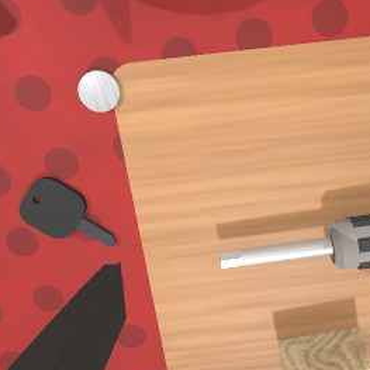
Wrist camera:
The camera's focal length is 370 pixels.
With point (355, 20) set to zero depth, the coin at (99, 90) sits at 2cm.
The distance between the lens and point (286, 272) is 19cm.
The z-distance from the camera to the key at (59, 212) is 19cm.
Between point (149, 247) and point (241, 69), the one lying at greater depth is point (149, 247).
In the depth comparison of the screwdriver at (363, 242) and point (327, 272), the closer one is the screwdriver at (363, 242).
